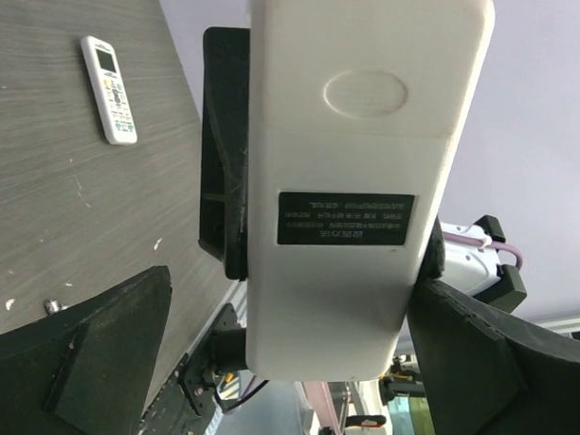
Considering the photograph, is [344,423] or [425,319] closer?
[425,319]

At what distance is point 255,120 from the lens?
0.304 feet

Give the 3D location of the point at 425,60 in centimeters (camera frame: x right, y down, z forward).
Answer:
(2.9, -3.3, 8.5)

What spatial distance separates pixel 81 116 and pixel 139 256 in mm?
183

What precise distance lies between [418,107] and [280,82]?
0.03m

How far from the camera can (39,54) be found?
0.44 meters

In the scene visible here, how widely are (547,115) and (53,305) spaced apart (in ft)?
2.62

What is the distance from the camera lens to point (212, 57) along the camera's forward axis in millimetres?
179

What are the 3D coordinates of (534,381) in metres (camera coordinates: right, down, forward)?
(0.041, 0.027, 0.067)

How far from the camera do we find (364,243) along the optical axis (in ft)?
0.36

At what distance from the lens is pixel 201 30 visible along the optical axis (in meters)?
0.76

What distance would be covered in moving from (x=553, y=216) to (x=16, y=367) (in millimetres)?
896

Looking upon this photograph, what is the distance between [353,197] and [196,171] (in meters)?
0.66

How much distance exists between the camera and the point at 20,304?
355 millimetres

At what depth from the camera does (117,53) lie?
0.58 metres

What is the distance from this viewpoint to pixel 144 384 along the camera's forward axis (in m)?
0.12

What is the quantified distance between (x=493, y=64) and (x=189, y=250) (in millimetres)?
603

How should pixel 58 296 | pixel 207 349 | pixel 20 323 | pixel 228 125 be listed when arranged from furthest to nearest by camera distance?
pixel 207 349 > pixel 58 296 > pixel 20 323 > pixel 228 125

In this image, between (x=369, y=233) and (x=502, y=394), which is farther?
(x=369, y=233)

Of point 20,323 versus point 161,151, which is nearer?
point 20,323

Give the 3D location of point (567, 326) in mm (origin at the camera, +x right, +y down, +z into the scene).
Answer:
(573, 225, 830)

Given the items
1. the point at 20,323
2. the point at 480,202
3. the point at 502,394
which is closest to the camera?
the point at 502,394

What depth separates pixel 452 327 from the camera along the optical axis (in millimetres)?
100
